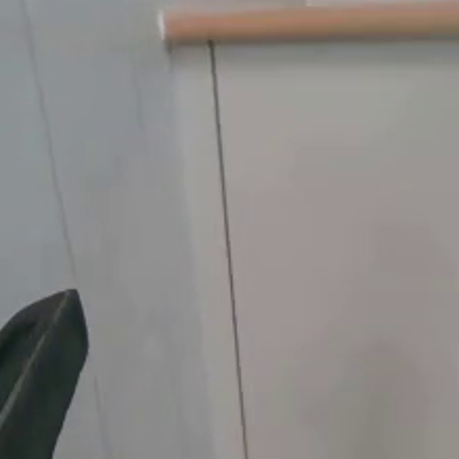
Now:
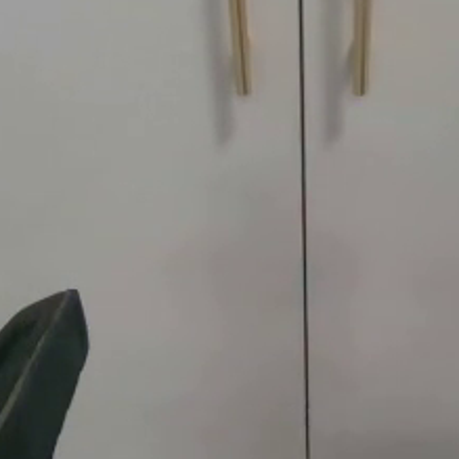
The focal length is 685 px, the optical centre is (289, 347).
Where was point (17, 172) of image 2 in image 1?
[415, 342]
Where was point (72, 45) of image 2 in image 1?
out of view
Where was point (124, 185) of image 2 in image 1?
out of view
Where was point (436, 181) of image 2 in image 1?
out of view
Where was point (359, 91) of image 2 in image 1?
out of view
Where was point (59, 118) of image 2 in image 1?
out of view
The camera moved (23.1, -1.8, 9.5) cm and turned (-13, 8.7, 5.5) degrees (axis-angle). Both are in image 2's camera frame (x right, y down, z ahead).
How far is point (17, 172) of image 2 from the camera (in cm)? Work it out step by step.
In image 1: (415, 342)
Lens distortion: small
With the camera's turn undone = (415, 342) rotated by (13, -8.7, -5.5) degrees = (303, 178)
Parallax in x = 303 - 17 = 286 px
Pixels from centre = 303 - 289 = 14 px
Depth = (focal length * move right - pixels from centre * move ahead) / parallax = (685 * 23.1 - 14 * 9.5) / 286 = (15823.5 - 133) / 286 = 15690.5 / 286 = 54.9 cm
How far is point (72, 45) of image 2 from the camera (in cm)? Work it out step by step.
In image 1: out of view, so can't triangulate
Depth by eye: about 48.0 cm
